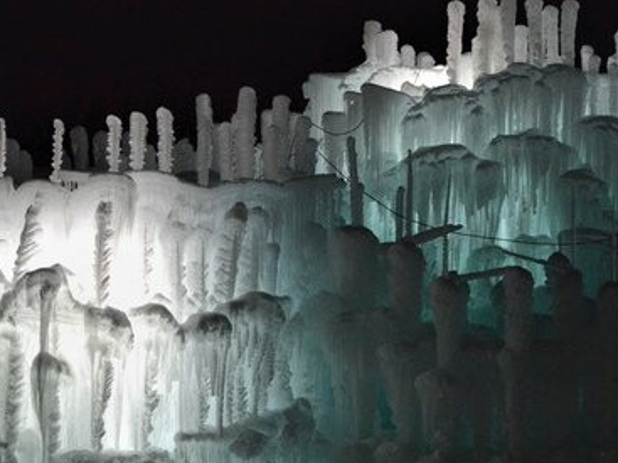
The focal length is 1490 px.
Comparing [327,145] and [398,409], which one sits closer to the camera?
[398,409]

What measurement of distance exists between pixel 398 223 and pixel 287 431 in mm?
3194

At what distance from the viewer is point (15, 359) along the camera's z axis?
58.6 ft

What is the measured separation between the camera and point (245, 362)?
60.2ft

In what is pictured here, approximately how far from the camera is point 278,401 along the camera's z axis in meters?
18.6

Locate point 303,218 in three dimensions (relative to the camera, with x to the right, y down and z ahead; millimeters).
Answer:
(-66, -175, 19370)

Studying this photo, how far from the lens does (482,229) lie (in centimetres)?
2029

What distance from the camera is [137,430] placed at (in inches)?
722

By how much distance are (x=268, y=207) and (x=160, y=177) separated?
1.44 metres

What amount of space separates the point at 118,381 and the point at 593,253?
646cm

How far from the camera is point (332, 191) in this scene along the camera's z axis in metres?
19.6

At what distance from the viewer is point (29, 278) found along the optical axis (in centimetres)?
1772

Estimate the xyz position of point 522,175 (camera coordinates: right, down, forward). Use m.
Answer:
(2.90, -0.75, 20.17)

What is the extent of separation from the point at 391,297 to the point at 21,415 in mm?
4743

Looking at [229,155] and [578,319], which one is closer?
[578,319]

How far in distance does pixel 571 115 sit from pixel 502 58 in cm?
160

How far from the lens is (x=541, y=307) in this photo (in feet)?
64.0

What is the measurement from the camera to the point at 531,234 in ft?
67.2

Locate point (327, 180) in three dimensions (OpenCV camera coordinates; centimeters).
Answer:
(24, -66, 1943)

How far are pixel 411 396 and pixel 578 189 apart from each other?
407 centimetres
